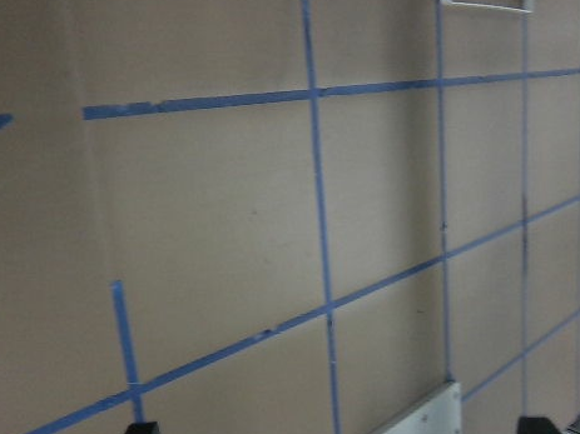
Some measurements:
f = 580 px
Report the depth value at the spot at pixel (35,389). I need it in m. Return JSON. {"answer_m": 0.449}
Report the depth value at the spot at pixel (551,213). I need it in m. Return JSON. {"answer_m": 1.042}
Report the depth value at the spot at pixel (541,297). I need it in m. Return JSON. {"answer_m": 1.053}
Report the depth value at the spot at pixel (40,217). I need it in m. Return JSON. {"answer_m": 0.436}
